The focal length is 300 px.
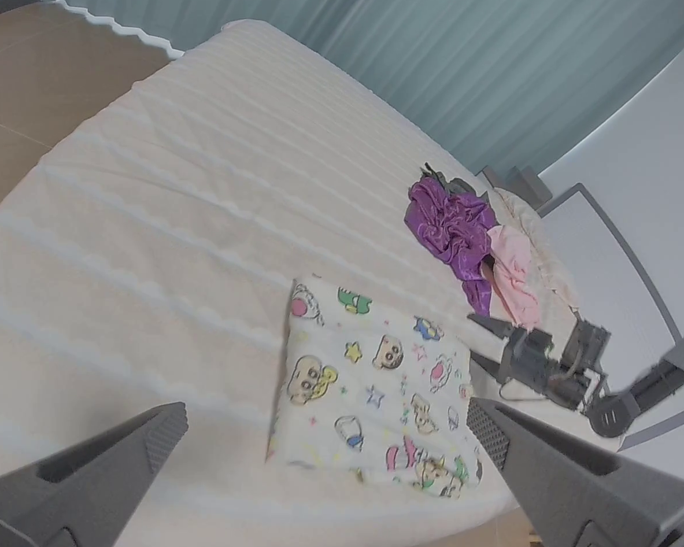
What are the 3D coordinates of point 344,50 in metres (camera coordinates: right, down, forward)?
(0.027, -1.104, 1.265)

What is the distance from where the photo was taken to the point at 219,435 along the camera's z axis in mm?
216

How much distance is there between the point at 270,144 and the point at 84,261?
0.365m

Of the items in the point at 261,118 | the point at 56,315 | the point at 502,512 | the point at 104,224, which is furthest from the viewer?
the point at 261,118

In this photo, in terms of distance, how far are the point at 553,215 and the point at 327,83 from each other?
1651 millimetres

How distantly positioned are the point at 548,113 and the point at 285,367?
213.2 cm

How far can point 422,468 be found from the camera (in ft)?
0.965

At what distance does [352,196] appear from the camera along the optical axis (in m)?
0.556

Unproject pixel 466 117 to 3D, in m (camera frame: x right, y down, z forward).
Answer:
(0.747, -0.908, 1.574)

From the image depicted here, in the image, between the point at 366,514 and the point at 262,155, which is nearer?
the point at 366,514

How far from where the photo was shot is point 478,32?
117.4 cm

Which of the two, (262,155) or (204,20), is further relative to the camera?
(204,20)

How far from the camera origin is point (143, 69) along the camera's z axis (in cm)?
101.8

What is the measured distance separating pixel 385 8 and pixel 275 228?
4.638 ft

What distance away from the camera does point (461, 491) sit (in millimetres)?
333

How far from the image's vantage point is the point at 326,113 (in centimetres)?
72.2

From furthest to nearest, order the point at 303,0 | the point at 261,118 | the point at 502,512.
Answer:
the point at 303,0 > the point at 261,118 > the point at 502,512

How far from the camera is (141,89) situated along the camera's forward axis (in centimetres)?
36.9

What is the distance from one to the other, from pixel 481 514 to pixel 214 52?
103.1cm

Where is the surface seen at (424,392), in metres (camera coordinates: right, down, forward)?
(0.099, 0.143, 0.344)

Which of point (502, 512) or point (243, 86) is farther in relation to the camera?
point (243, 86)

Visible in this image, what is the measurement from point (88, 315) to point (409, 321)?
1.134ft

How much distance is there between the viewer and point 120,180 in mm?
274
